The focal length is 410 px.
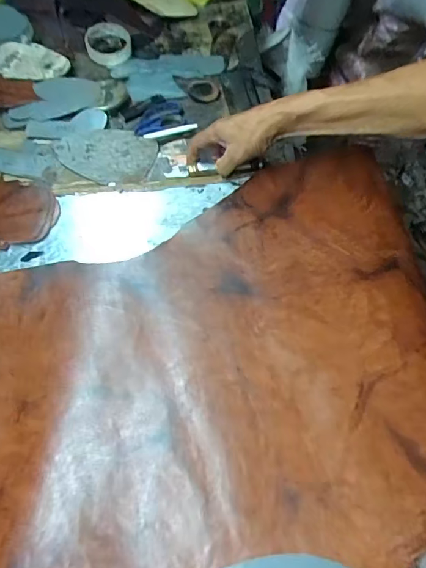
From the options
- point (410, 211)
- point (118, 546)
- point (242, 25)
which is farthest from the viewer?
point (410, 211)

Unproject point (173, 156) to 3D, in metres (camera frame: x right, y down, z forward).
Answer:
(-0.060, -0.194, 0.613)

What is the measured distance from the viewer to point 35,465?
1.295ft

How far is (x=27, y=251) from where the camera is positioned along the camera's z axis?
520 millimetres

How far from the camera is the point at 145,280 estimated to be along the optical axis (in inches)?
19.46

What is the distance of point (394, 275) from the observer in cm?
46.9

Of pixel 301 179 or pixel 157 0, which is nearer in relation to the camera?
pixel 301 179

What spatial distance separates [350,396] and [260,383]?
9.0 cm

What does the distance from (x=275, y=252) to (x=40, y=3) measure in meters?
0.704

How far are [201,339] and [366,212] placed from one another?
10.12 inches

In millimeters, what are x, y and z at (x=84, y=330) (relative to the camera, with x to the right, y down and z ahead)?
(-143, 51, 459)

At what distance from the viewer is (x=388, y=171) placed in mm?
1619

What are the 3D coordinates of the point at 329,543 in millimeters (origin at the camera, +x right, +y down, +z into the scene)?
(100, 222, 361)

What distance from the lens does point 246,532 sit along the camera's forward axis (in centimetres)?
36.6

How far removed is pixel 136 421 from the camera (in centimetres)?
41.5

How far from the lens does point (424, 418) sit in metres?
0.402

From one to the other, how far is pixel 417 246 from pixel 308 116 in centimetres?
133.1

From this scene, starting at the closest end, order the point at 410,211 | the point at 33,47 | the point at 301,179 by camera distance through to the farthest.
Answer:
the point at 301,179
the point at 33,47
the point at 410,211

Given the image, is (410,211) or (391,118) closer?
(391,118)

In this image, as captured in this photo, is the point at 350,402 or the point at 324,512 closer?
the point at 324,512

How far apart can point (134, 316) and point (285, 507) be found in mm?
242

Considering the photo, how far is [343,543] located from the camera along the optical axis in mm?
361

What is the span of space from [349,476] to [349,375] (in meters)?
0.093
